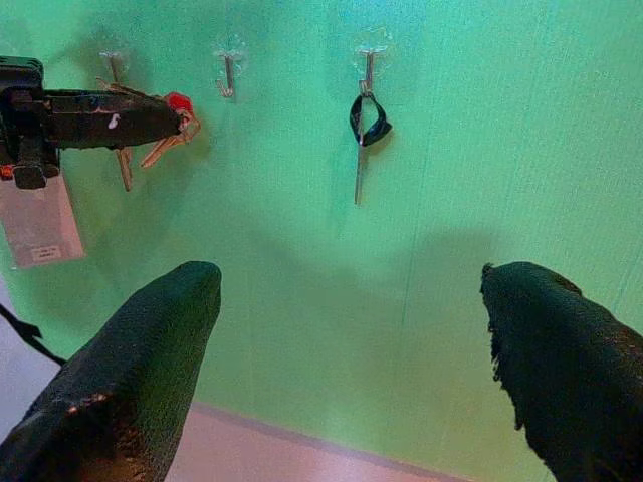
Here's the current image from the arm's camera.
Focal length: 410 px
A string stretched from the spot at (117, 53) to the spot at (565, 50) would measure 10.6 inches.
Comparing how far the spot at (117, 53) and the spot at (565, 50) are from the camera, the farther is the spot at (117, 53).
The distance from the camera to the spot at (209, 121) is 10.6 inches.
The distance between the lens and the spot at (373, 281) is 10.9 inches.
Of the spot at (112, 100) and the spot at (251, 209), the more distant from the viewpoint is the spot at (251, 209).
